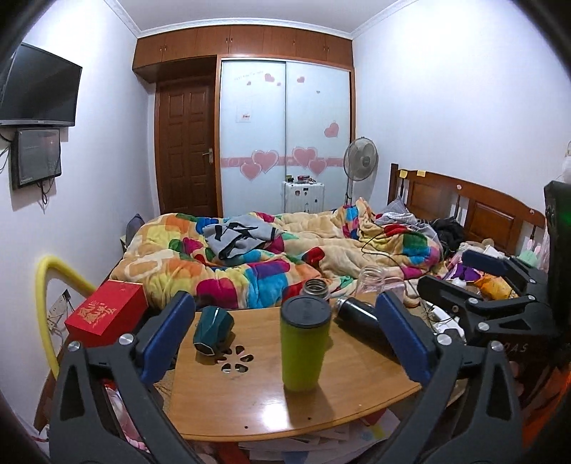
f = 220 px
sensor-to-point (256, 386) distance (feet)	1
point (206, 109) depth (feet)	8
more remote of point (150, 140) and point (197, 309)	point (150, 140)
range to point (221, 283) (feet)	2
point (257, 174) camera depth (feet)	8
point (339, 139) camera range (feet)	8
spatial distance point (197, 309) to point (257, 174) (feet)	6
